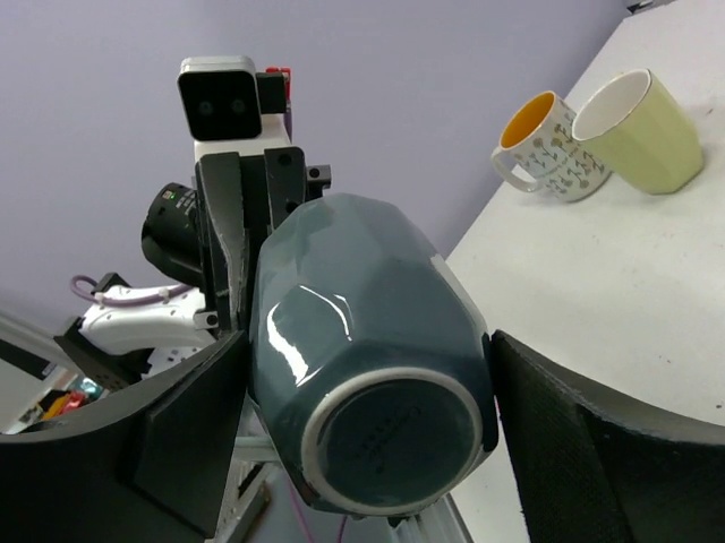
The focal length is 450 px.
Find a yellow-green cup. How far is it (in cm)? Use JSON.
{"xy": [630, 125], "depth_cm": 39.9}
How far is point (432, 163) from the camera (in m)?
0.785
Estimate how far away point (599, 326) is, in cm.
43.9
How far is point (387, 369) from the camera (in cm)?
10.0
